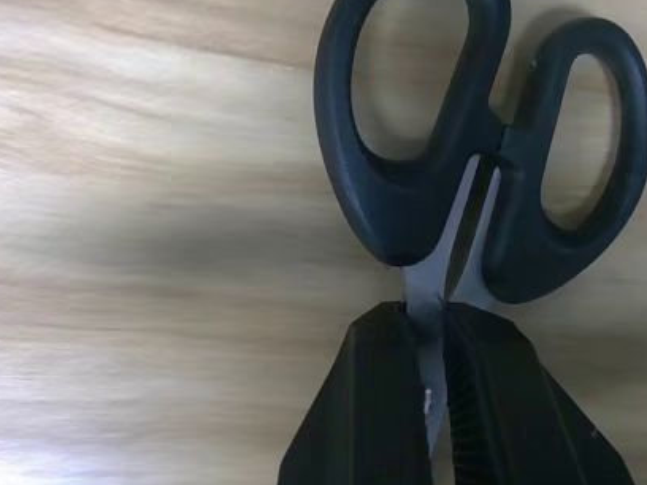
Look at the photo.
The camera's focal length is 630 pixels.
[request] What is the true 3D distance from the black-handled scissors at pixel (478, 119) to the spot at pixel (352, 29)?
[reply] 0.9 inches
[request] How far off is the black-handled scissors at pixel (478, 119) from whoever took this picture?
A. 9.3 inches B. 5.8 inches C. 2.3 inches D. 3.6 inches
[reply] D. 3.6 inches
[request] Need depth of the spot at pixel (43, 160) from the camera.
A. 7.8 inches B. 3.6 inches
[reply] B. 3.6 inches
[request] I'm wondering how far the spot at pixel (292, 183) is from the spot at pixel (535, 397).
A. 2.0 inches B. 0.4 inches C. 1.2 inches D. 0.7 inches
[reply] A. 2.0 inches
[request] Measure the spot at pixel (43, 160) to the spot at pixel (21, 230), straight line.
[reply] 0.4 inches
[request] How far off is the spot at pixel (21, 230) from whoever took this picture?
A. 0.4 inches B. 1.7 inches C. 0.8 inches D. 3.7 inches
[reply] D. 3.7 inches
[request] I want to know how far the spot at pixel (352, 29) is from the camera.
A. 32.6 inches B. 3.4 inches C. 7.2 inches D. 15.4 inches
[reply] B. 3.4 inches
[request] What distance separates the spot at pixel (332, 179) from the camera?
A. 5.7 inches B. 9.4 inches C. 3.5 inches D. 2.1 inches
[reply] C. 3.5 inches
